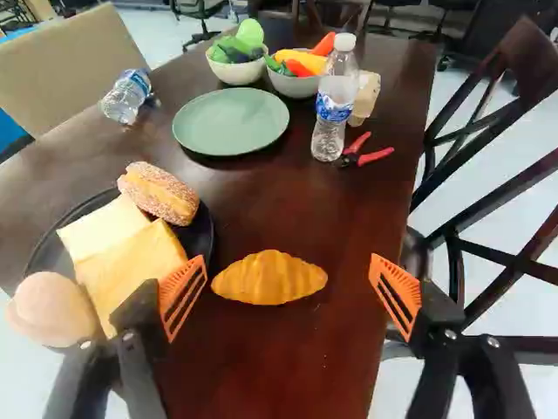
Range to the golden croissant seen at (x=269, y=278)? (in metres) Approx. 0.243 metres
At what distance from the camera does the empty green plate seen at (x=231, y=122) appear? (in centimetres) Approx. 47.4 centimetres
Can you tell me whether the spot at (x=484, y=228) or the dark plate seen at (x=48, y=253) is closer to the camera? The dark plate seen at (x=48, y=253)
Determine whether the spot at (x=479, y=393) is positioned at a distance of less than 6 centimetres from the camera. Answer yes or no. No
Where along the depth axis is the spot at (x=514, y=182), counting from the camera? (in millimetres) Approx. 432 millimetres
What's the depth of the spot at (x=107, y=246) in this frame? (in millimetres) Approx. 271 millimetres
